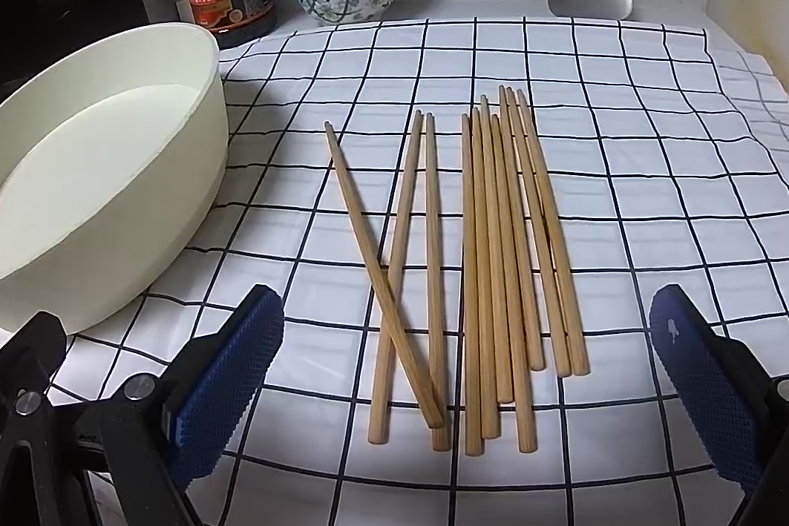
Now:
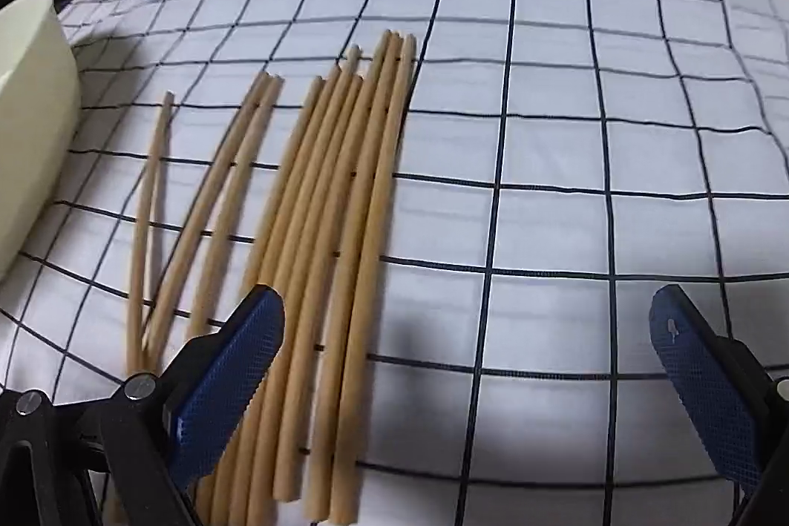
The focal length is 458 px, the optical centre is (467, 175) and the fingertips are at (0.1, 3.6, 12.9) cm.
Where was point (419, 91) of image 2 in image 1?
[539, 124]
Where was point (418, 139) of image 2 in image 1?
[551, 151]
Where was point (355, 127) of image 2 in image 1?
[507, 145]
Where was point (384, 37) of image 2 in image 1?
[500, 90]
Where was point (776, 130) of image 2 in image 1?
[760, 139]
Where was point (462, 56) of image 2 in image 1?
[558, 103]
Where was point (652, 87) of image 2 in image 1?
[681, 119]
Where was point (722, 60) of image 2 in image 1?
[719, 101]
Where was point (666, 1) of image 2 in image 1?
[677, 66]
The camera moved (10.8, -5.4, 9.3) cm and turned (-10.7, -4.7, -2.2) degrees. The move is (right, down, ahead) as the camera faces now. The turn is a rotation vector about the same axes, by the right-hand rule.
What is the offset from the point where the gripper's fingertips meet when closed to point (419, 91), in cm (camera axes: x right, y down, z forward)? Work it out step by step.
Match in image 1: (539, 124)
Lens distortion: small
Without the rotation = (539, 124) rotated by (10.7, 4.7, 2.2) degrees = (586, 37)
Disparity in x = 586 − 419 = 167 px
Pixels from centre = 586 − 467 = 119 px
Depth = (focal length × move right − pixels from centre × move ahead) / disparity = (458 × 10.8 − 119 × 9.3) / 167 = (4946.4 − 1106.7) / 167 = 3839.7 / 167 = 23.0 cm
Right of the camera = (x − centre x) × depth / focal length = (419 − 467) × 23.0 / 458 = -2.4 cm
Down from the camera = (y − centre y) × depth / focal length = (91 − 175) × 23.0 / 458 = -4.2 cm
From the fingertips = (right, down, depth) − fingertips = (-2.4, -4.2, 23.0) − (0.1, 3.6, 12.9) = (-2.5, -7.8, 10.1) cm
Between the fingers? no
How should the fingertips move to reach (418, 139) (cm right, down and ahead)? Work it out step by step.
Match in image 1: (551, 151)
Lens distortion: small
Without the rotation = (551, 151) rotated by (10.7, 4.7, 2.2) degrees = (596, 66)
Disparity in x = 596 − 418 = 178 px
Pixels from centre = 596 − 467 = 129 px
Depth = (focal length × move right − pixels from centre × move ahead) / disparity = (458 × 10.8 − 129 × 9.3) / 178 = (4946.4 − 1199.7) / 178 = 3746.7 / 178 = 21.0 cm
Right of the camera = (x − centre x) × depth / focal length = (418 − 467) × 21.0 / 458 = -2.2 cm
Down from the camera = (y − centre y) × depth / focal length = (139 − 175) × 21.0 / 458 = -1.7 cm
From the fingertips = (right, down, depth) − fingertips = (-2.2, -1.7, 21.0) − (0.1, 3.6, 12.9) = (-2.3, -5.3, 8.1) cm
Between the fingers? no
